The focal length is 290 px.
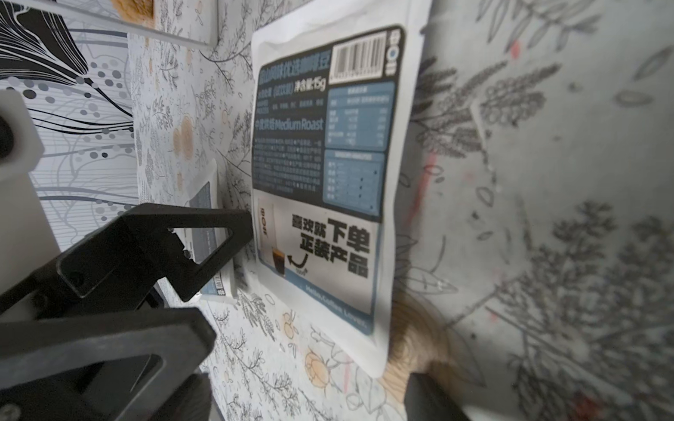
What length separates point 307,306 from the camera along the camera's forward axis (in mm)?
131

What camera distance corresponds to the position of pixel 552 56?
6.9 cm

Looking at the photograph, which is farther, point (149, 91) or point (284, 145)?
point (149, 91)

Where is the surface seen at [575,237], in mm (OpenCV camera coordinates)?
(51, 6, 68)

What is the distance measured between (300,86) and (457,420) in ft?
0.372

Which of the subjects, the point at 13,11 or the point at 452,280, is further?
the point at 13,11

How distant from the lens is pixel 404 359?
10.2 centimetres

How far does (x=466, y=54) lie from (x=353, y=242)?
0.199ft

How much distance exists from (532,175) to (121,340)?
0.124m

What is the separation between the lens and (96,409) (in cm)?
9.8

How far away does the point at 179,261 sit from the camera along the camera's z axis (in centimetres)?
18.1

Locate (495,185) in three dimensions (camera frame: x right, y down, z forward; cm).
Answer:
(4.0, -0.6, 7.9)

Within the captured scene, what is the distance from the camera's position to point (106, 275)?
0.142 metres

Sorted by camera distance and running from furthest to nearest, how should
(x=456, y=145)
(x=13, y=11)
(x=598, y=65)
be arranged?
(x=13, y=11) → (x=456, y=145) → (x=598, y=65)

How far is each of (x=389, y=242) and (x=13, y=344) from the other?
11.7cm

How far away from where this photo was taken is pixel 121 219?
0.532 feet

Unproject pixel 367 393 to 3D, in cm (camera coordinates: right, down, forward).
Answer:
(1.2, 7.0, 11.6)

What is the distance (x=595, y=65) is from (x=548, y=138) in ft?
0.046

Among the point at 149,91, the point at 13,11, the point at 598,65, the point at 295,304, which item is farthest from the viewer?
the point at 13,11

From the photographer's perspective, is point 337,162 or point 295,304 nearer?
point 337,162

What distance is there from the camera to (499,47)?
0.251ft

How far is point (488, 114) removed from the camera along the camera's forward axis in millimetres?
79

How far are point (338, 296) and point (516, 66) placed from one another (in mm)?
85
